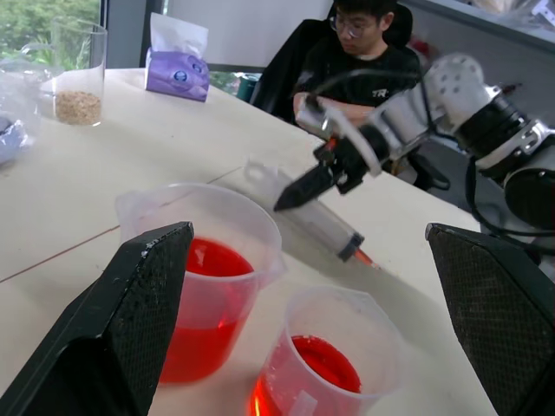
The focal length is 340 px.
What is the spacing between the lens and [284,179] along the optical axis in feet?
1.277

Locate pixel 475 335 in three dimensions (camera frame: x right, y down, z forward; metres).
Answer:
(0.044, 0.029, 0.076)

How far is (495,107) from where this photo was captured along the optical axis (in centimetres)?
32.0

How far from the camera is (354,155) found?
34.0cm

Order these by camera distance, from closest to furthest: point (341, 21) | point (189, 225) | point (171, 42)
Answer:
point (189, 225), point (171, 42), point (341, 21)

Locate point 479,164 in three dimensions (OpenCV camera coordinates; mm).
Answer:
(198, -45, 337)

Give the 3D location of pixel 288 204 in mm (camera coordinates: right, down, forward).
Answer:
(9, -4, 356)

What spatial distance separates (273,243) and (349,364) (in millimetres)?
97

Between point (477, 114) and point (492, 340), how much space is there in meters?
0.313

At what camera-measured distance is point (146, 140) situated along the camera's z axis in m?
0.481

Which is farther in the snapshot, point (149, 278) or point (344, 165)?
point (344, 165)

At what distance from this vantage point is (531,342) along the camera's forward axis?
2.40 inches

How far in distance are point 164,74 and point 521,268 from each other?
2.182 feet

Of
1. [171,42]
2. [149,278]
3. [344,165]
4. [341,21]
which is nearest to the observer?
[149,278]

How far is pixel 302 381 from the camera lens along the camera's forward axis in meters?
0.174

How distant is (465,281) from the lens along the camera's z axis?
80 mm

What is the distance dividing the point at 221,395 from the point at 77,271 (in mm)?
149

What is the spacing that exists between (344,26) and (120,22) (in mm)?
631

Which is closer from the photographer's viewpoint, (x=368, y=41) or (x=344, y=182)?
(x=344, y=182)

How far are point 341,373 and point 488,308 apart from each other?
178 mm

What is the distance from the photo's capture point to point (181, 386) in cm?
22.0

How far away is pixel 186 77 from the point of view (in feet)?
2.104

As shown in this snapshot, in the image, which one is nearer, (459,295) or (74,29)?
(459,295)
